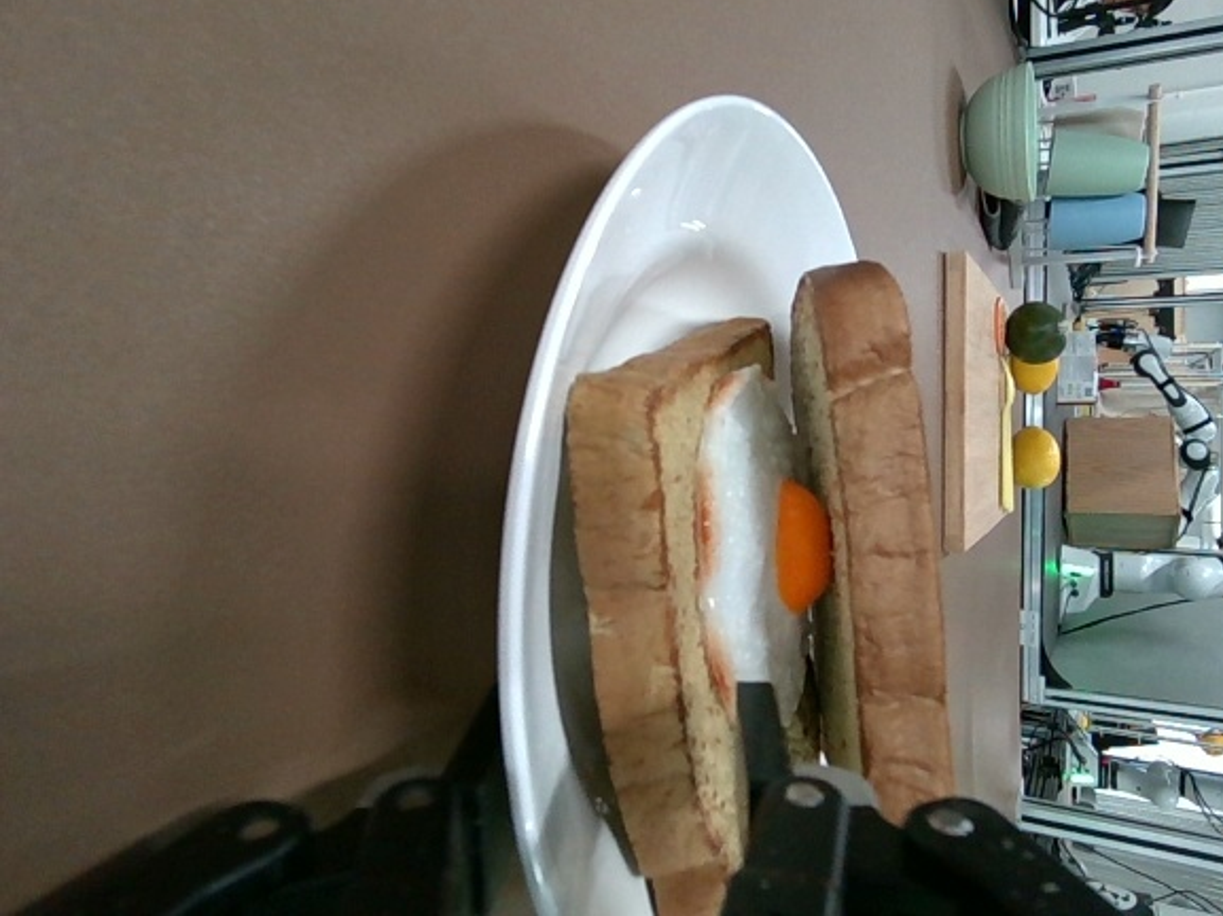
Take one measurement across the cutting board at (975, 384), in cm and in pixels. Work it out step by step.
Real size ≈ 23.5 cm
Edges: (975, 263), (975, 541)
Size in pixels = 541 − 263 = 278 px
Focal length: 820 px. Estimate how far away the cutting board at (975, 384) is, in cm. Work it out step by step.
Distance from the camera = focal length × real size / size in pixels = 820 × 23.5 / 278 = 69.3 cm
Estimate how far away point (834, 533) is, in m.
0.192
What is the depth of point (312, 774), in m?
0.129
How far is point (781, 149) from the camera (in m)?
0.223
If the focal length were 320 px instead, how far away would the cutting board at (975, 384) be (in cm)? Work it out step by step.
Distance from the camera = focal length × real size / size in pixels = 320 × 23.5 / 278 = 27.1 cm
